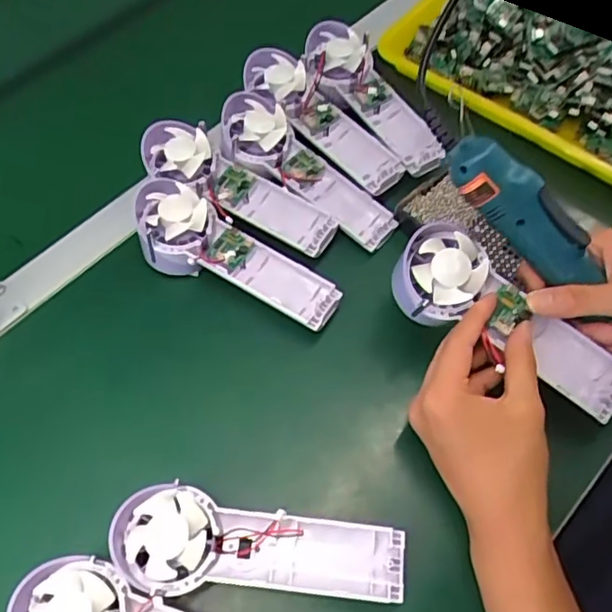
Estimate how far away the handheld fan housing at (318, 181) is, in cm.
51.4
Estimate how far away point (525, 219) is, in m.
0.374
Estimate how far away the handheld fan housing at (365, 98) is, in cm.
55.1
